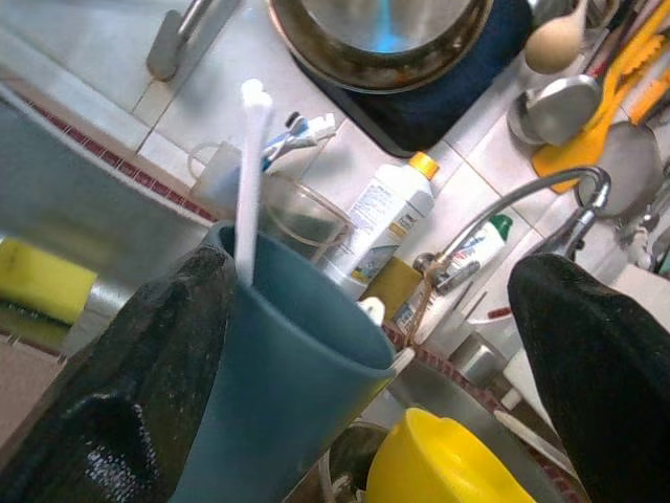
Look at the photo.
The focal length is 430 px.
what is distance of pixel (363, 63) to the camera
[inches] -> 19.9 in
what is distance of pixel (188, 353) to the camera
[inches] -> 2.8 in
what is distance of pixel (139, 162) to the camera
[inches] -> 19.9 in
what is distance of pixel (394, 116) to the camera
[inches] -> 22.2 in
